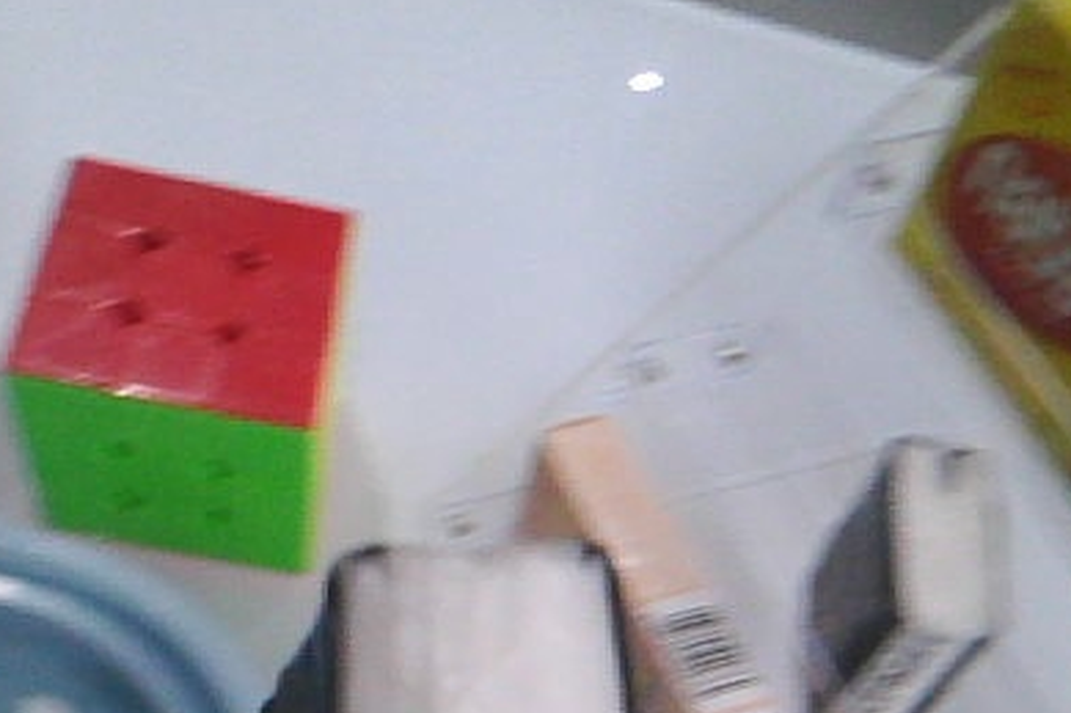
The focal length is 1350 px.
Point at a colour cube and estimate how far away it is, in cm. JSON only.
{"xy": [169, 364], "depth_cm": 38.0}
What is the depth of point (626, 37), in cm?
62.1
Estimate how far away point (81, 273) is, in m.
0.39
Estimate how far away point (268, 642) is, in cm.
44.0
